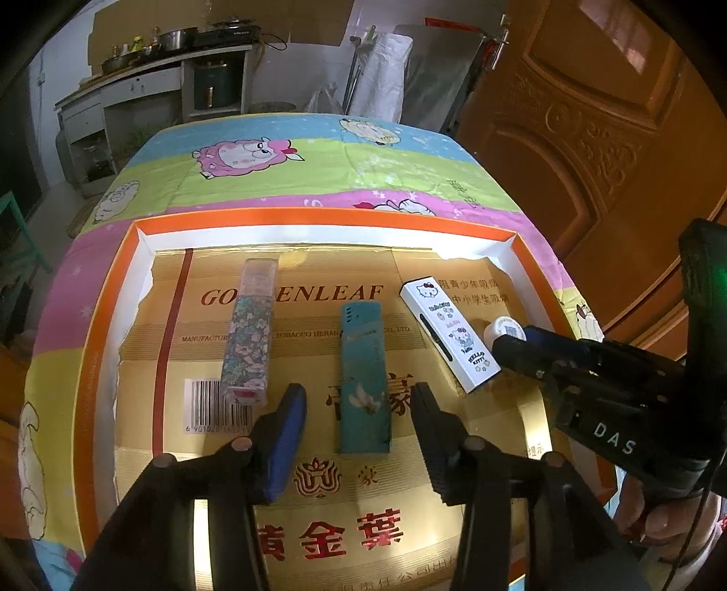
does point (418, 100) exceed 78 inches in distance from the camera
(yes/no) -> No.
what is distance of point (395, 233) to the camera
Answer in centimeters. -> I'd say 19.3 centimeters.
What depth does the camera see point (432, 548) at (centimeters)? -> 10.2 centimeters, roughly.
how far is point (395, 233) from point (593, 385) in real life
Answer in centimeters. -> Just about 15.8 centimeters.
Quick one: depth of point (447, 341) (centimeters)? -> The depth is 15.1 centimeters.
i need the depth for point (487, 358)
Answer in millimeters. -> 148 millimeters from the camera.
